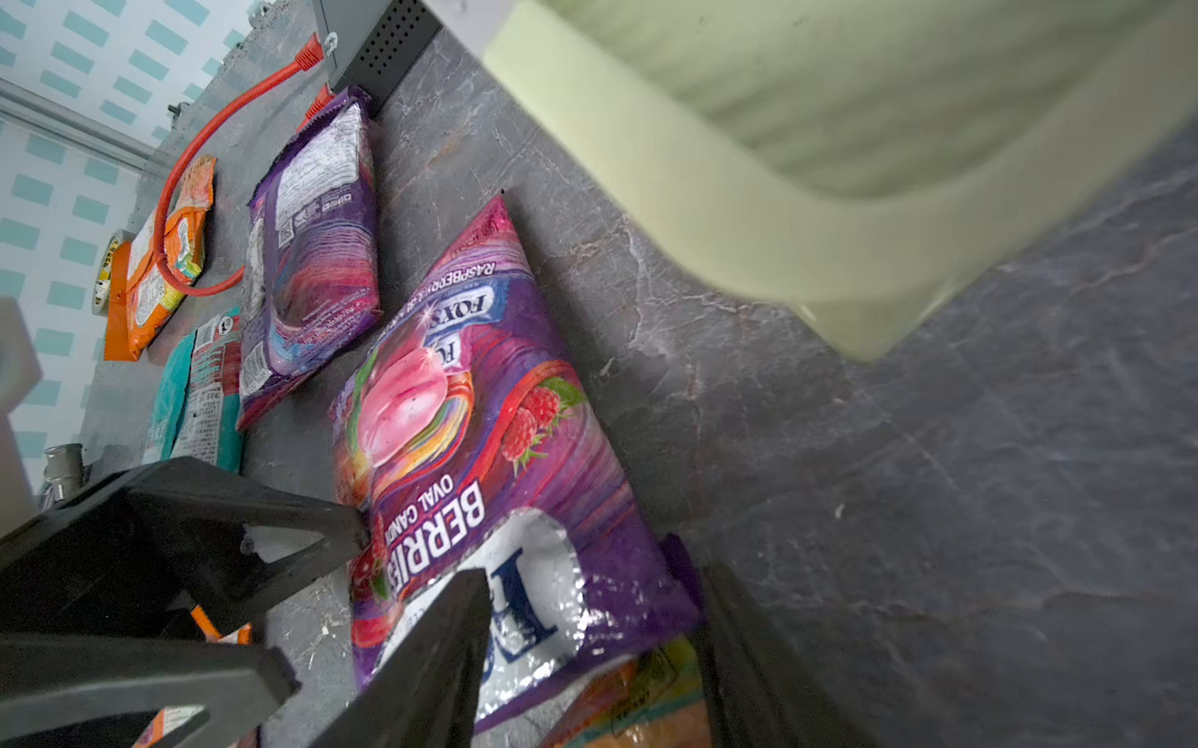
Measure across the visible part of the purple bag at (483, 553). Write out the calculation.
Physical span ≈ 12.9 cm
Opposite edges: (380, 337), (552, 695)
Span in the image = √((552 − 380)² + (695 − 337)²) = 397 px
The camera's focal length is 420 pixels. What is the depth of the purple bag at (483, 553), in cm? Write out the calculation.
Depth = focal length × physical span / span in the image = 420 × 12.9 / 397 = 13.6 cm
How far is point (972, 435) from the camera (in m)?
0.090
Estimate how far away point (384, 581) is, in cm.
13.9
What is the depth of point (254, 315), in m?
0.231
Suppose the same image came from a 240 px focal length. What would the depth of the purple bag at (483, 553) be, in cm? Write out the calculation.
Depth = focal length × physical span / span in the image = 240 × 12.9 / 397 = 7.8 cm
